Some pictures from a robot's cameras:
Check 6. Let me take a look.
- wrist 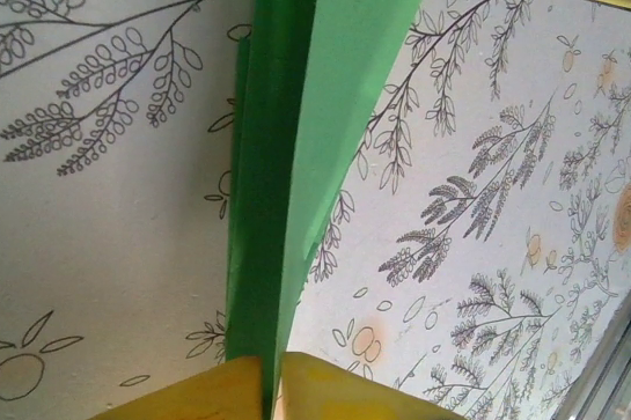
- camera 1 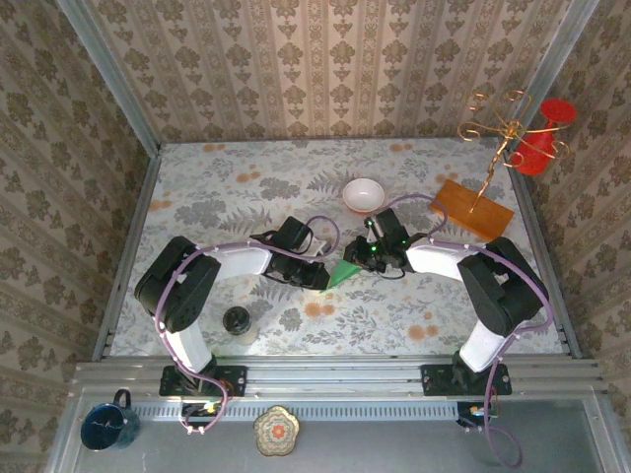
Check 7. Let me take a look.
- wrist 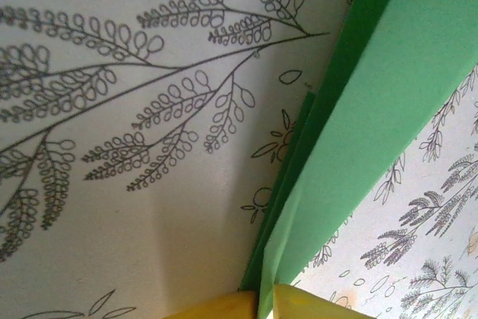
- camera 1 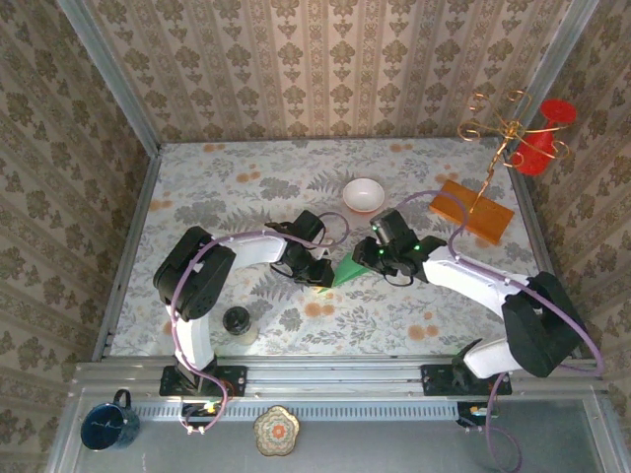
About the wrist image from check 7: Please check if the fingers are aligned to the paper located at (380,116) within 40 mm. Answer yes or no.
No
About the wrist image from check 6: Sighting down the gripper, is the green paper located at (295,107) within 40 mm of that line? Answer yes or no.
No
